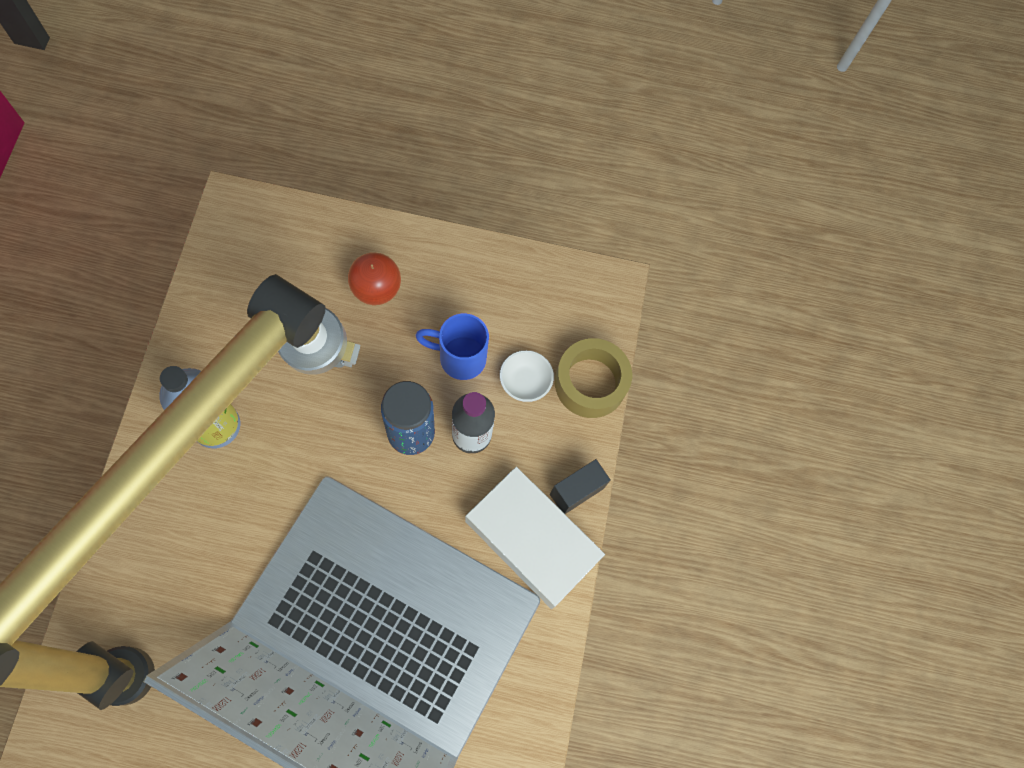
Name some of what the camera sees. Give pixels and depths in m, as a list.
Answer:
- bowl [526,376]: 1.353 m
- laptop [356,644]: 1.210 m

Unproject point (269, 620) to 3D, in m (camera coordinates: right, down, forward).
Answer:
(-0.324, 0.316, 1.213)

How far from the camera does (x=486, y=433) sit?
1.232 metres

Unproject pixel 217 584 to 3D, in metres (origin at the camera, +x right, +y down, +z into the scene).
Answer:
(-0.401, 0.273, 1.235)

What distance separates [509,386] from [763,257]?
1.122 meters

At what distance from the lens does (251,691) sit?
107.4 centimetres

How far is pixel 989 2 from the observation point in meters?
2.515

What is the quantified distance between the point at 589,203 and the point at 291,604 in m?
1.350

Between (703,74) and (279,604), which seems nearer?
(279,604)

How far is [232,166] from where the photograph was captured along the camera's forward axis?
7.239ft

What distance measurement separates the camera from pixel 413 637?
1218 mm

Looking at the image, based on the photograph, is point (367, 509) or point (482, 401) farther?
point (367, 509)

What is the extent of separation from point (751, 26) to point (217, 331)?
1.771 metres

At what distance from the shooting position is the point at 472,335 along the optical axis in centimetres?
135.1

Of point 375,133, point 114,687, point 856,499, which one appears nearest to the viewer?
point 114,687

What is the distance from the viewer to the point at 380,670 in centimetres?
120.2

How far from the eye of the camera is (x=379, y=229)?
4.649 ft

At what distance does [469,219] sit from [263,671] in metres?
1.329
